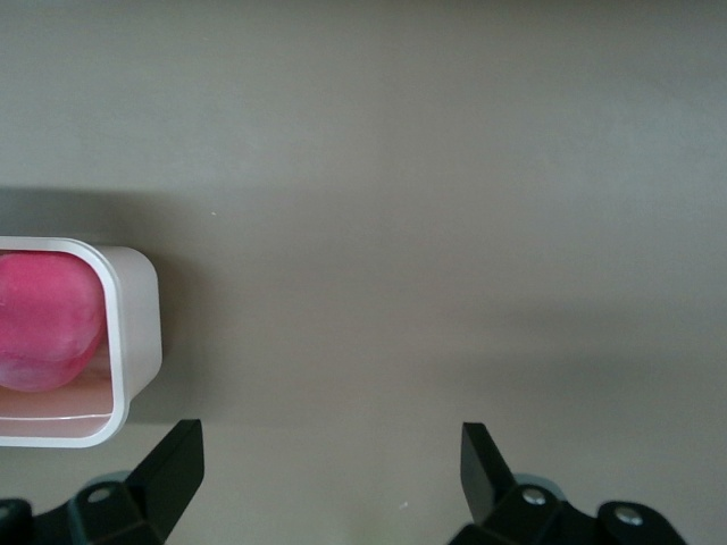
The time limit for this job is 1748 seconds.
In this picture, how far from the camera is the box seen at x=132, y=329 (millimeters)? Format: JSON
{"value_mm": 500}
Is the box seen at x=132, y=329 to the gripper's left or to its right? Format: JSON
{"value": "left"}
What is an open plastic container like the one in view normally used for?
Holding or storing things
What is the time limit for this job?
The time limit for this job is 1748 seconds.
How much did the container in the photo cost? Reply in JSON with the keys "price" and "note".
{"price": null, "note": "The price can't be told from the photo."}
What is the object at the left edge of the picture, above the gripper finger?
A white container with something inside
